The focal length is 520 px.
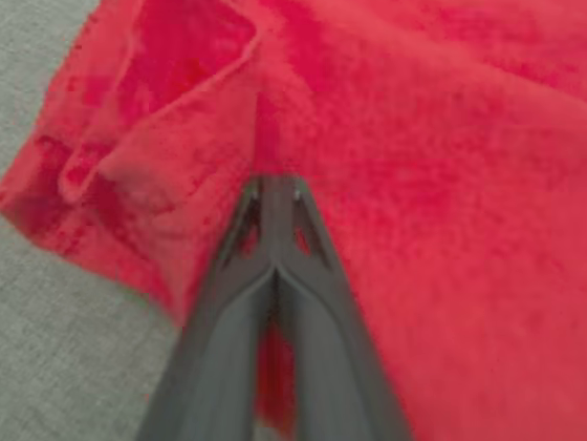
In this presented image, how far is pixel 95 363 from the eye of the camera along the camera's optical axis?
0.12 meters

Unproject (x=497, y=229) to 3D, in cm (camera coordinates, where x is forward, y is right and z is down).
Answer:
(9.8, 3.8, 0.1)

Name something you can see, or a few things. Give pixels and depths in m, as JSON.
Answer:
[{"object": "garment", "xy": [503, 156], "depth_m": 0.099}]

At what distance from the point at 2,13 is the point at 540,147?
0.17 metres

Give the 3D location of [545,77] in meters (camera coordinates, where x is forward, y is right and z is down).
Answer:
(0.108, 0.054, -0.031)

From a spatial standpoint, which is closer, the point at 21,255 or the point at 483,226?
the point at 483,226

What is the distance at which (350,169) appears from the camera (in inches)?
3.91

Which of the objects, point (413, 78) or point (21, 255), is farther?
point (21, 255)

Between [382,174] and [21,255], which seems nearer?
[382,174]

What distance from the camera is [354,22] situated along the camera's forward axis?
0.339 feet

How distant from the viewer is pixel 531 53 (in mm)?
110

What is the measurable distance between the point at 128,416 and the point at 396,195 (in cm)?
7.4

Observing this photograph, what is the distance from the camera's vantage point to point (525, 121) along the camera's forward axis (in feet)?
0.33

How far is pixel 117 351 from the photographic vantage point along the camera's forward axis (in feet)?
0.39

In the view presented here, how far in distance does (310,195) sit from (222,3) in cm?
4.2

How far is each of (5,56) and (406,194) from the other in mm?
135

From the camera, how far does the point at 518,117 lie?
0.10 meters

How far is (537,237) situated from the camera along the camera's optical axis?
9.7cm
